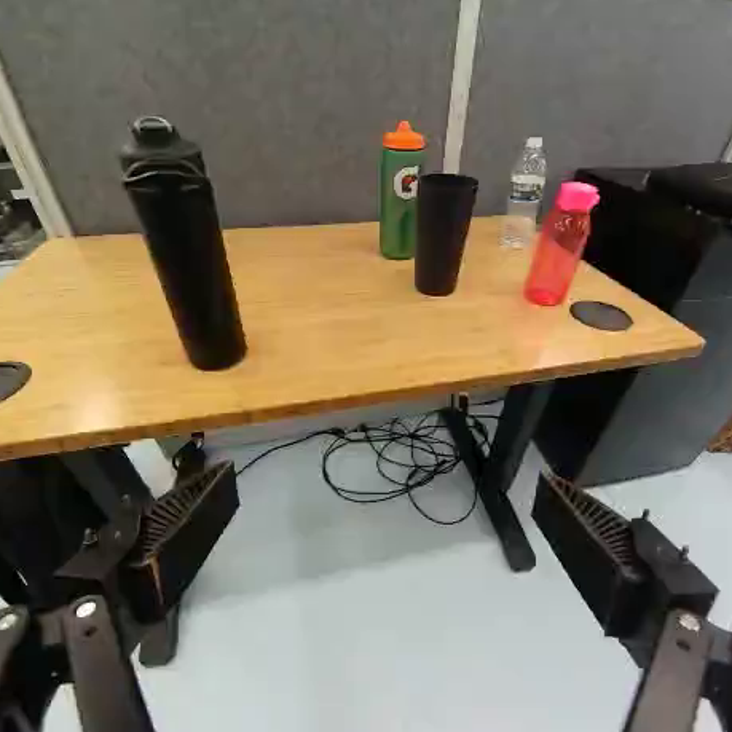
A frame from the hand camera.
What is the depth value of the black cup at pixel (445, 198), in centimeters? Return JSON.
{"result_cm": 53.2}
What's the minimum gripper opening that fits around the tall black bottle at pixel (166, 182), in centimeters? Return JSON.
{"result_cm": 7.1}
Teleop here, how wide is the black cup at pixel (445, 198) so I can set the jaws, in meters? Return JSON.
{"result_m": 0.072}
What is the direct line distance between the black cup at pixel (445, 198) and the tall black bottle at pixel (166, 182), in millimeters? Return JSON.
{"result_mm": 353}
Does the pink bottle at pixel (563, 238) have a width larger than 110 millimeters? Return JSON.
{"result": false}
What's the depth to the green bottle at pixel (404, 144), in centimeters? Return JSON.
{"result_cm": 62.3}
